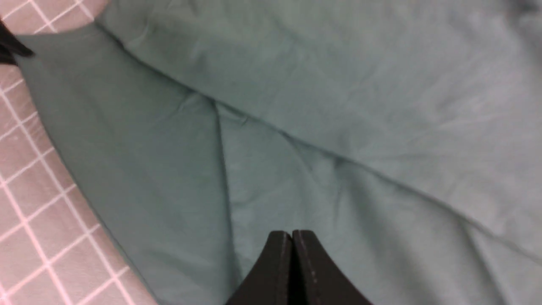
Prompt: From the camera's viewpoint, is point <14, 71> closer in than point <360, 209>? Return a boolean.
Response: False

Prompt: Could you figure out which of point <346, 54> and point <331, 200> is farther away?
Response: Point <346, 54>

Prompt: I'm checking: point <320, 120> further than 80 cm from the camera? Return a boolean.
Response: False

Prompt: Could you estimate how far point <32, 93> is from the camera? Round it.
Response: Around 39 cm

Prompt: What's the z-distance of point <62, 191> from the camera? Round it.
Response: Around 35 cm

